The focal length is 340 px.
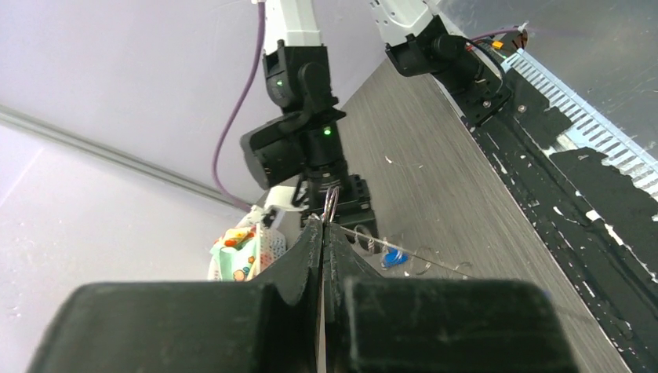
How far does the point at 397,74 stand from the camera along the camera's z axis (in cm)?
74.9

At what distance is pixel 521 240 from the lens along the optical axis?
0.408 meters

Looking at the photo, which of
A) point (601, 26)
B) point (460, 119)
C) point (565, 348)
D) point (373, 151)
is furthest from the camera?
point (373, 151)

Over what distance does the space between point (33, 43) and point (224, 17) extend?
1.380ft

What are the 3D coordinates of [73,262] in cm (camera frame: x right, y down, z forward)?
(-56.3, 16.8, 73.4)

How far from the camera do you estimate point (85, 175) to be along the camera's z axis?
0.871m

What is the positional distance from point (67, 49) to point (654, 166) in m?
1.033

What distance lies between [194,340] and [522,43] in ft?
2.016

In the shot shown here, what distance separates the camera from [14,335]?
606 millimetres

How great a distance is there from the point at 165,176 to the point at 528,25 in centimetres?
96.1

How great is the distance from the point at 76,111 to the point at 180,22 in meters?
0.380

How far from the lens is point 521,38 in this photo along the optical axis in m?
0.516

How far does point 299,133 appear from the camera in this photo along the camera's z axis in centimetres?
39.7

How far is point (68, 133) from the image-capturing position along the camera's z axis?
2.911 feet

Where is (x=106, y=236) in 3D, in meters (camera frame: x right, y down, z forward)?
(-0.540, 0.122, 0.810)

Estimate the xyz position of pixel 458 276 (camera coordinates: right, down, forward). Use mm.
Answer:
(175, 121, 455)

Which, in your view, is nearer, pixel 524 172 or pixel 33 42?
pixel 524 172

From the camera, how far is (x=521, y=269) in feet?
1.294

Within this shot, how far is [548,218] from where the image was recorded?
39.3 cm

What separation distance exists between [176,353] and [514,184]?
0.485 metres

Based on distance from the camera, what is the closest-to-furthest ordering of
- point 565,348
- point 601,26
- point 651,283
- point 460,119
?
point 565,348 → point 651,283 → point 601,26 → point 460,119

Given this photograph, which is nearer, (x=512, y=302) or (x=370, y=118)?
(x=512, y=302)

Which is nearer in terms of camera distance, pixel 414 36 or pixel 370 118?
pixel 414 36
